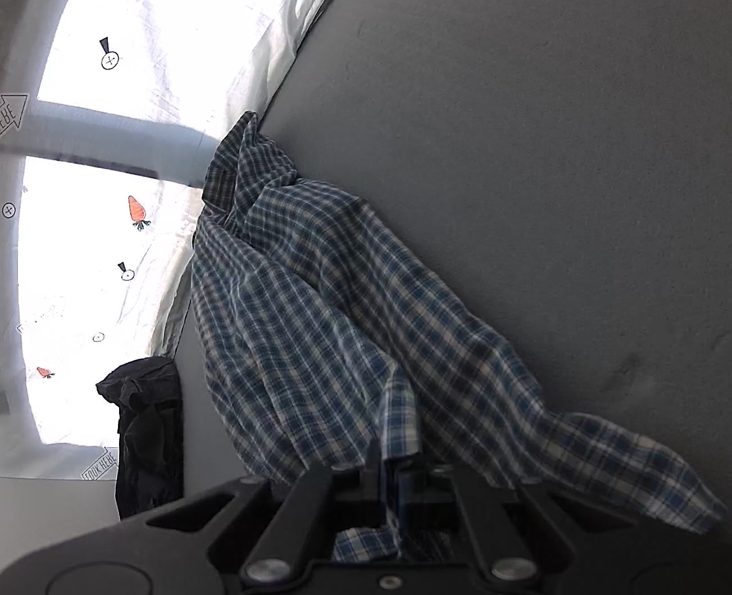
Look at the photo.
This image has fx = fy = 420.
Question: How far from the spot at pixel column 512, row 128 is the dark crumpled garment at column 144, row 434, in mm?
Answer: 763mm.

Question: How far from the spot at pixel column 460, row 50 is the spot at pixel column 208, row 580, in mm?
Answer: 299mm.

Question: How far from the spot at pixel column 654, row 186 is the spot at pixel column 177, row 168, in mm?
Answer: 641mm.

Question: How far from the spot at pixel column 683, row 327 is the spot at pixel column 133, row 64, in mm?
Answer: 659mm.

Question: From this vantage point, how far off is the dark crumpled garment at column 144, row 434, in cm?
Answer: 67.5cm.

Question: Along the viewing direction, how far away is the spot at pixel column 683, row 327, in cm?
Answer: 11.6cm.

